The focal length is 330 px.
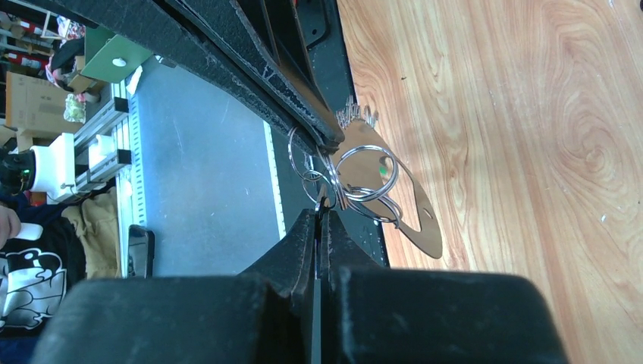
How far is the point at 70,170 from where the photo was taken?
780 mm

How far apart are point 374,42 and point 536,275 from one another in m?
0.246

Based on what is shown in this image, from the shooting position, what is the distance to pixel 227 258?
44.7 centimetres

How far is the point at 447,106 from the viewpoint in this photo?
27.6cm

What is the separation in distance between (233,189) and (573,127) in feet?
1.215

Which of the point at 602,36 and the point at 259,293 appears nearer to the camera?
the point at 259,293

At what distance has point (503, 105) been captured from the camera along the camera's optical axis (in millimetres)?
251

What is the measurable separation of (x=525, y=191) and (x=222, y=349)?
265 mm

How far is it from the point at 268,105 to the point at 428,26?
0.777 ft

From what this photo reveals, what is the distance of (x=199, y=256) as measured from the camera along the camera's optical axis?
48.8 centimetres

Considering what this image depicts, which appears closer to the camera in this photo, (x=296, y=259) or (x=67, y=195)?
(x=296, y=259)

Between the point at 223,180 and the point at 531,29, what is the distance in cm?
38.3

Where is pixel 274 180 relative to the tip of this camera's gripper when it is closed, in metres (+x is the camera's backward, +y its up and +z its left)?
(-0.247, 0.018, 0.048)

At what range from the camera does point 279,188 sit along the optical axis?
39.0 centimetres

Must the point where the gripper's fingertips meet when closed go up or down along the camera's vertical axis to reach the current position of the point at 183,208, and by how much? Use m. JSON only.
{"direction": "down", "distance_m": 0.028}

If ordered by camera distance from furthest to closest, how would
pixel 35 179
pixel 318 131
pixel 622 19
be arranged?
1. pixel 35 179
2. pixel 622 19
3. pixel 318 131

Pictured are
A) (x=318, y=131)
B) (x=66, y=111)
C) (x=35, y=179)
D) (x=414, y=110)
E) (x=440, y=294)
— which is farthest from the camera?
(x=66, y=111)

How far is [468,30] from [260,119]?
252 millimetres

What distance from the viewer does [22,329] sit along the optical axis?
0.741 m

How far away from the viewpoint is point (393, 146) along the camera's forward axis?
0.306 m

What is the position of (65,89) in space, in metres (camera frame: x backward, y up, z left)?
(-3.385, 0.949, 2.656)

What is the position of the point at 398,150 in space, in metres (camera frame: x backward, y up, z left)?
(-0.303, 0.028, -0.075)

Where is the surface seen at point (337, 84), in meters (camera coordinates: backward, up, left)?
(-0.346, 0.102, -0.021)

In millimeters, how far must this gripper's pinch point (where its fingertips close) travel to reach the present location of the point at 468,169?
175

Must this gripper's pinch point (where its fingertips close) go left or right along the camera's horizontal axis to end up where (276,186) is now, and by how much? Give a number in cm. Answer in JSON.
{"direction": "left", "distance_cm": 4.4}

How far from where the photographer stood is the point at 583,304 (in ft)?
0.711

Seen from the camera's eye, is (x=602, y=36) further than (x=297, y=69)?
Yes
